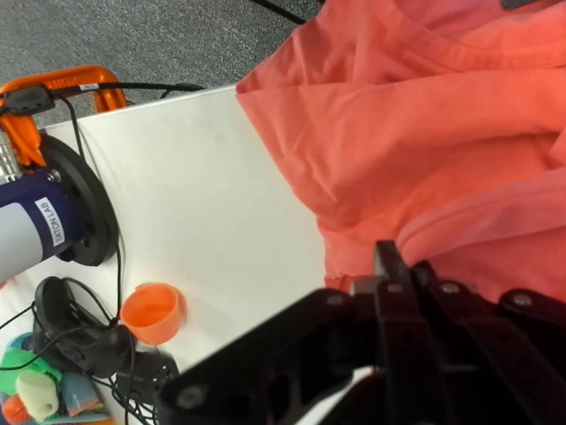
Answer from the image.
- Which of the sweatshirt at (467, 111) and the surface at (233, 140) is at the front, depth-wise?
= sweatshirt at (467, 111)
- Does the orange cup at (151, 313) fall at a range of less than 20 cm from the camera? Reply YES or NO.
= NO
- At what distance from the camera does the surface at (276, 246) appear in cm? Round it. Digits only.
= 38
- What depth does the camera see the surface at (273, 175) at in cm? Round it. Digits only.
= 34
- Range to the surface at (96, 319) in cm? Round it. Digits only.
= 61
